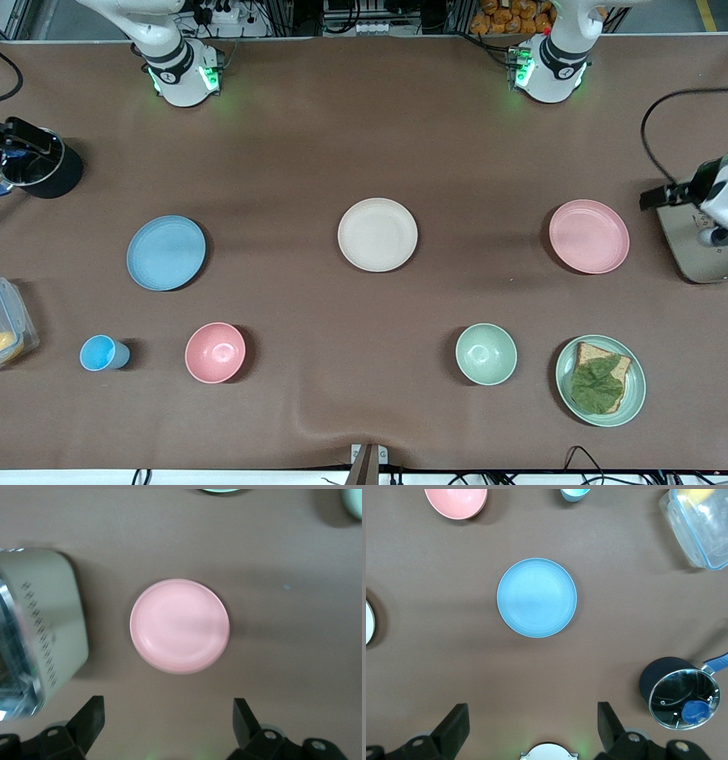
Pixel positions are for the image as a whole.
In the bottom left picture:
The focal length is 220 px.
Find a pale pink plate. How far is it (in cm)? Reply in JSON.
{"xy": [180, 626], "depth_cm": 46.0}
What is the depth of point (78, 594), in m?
0.433
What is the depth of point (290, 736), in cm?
54.3
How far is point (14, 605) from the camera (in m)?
0.284
